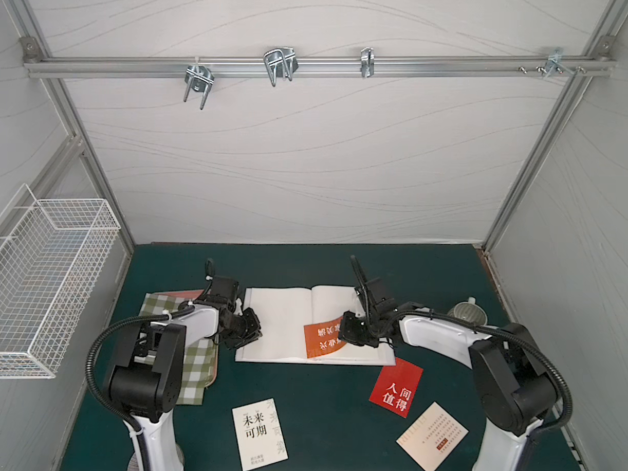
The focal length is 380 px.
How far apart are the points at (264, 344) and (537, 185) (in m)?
0.864
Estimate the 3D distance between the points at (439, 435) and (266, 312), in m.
0.529
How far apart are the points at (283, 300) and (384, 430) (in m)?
0.436
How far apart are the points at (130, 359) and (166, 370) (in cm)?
5.7
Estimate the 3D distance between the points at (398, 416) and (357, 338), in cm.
21.4
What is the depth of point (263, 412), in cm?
89.3
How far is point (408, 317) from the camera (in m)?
0.690
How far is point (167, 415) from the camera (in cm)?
57.3
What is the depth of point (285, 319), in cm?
105.1
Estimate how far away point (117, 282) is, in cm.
118.8
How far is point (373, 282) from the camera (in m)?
0.784
